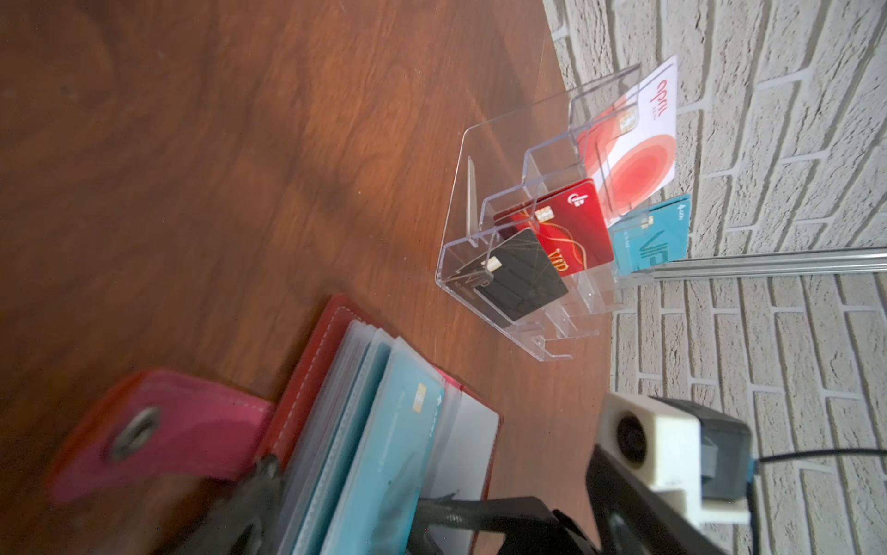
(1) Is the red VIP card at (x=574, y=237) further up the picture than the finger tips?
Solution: yes
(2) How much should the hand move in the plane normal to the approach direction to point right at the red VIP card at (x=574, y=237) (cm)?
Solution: 8.9 centimeters to the right, 2.8 centimeters up
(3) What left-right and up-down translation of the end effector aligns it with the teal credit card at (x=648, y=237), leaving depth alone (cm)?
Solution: 18.0 centimeters to the right, 0.8 centimeters up
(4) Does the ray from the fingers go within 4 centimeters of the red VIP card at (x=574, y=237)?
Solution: no
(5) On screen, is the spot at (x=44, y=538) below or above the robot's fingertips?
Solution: below
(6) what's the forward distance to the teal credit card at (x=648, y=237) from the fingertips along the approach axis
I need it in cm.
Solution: about 18.3 centimeters
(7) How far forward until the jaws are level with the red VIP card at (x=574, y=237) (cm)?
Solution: about 12.4 centimeters
